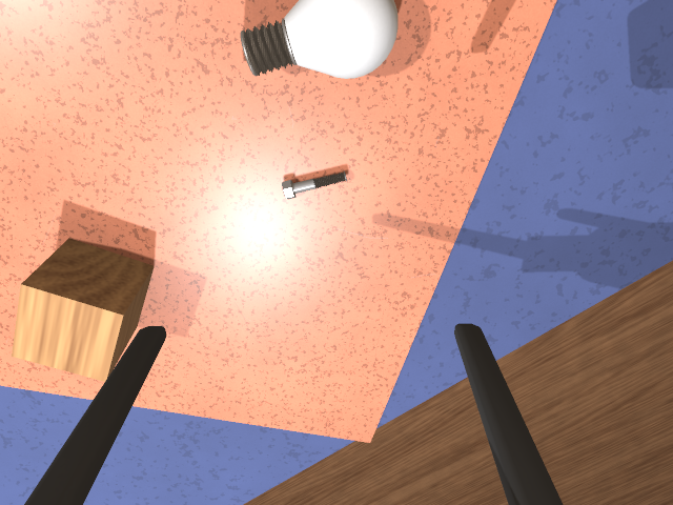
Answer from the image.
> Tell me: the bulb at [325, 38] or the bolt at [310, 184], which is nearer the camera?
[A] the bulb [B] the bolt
A
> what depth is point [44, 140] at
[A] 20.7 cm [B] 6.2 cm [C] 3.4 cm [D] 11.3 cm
A
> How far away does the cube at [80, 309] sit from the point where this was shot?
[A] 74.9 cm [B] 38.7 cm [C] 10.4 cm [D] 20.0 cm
D
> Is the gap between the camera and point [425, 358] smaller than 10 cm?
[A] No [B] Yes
A
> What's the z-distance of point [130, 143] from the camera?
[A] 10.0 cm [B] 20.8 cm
B
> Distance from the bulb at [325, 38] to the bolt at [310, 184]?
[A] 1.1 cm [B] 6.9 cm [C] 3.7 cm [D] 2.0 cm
B
